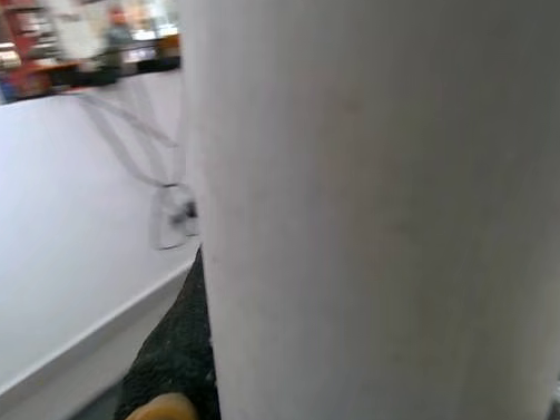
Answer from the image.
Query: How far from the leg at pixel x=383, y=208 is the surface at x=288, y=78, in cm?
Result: 1.7 cm
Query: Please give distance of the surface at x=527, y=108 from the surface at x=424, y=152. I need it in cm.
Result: 1.0 cm
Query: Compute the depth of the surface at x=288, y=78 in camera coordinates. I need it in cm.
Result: 4.6 cm
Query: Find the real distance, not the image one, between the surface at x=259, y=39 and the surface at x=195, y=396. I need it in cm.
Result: 4.9 cm
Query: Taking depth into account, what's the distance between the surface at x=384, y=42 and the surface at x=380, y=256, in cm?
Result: 2.2 cm
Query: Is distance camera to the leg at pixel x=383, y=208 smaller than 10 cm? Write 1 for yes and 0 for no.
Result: 1
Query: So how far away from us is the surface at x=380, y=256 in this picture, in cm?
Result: 4.8 cm
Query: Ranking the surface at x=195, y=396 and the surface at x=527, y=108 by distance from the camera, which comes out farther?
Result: the surface at x=195, y=396
